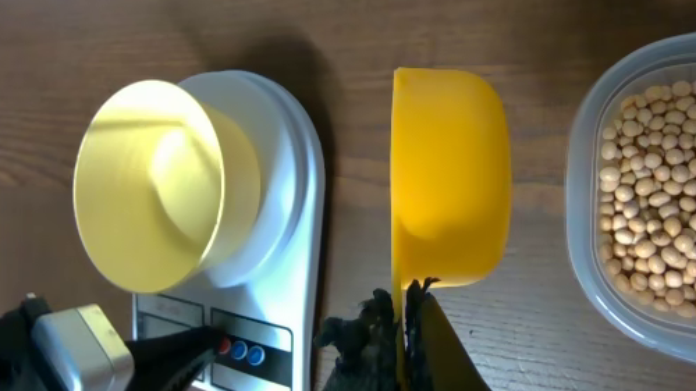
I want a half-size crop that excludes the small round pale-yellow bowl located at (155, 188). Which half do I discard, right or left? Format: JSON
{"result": "left"}
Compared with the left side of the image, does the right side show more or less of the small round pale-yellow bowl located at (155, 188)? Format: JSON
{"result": "less"}
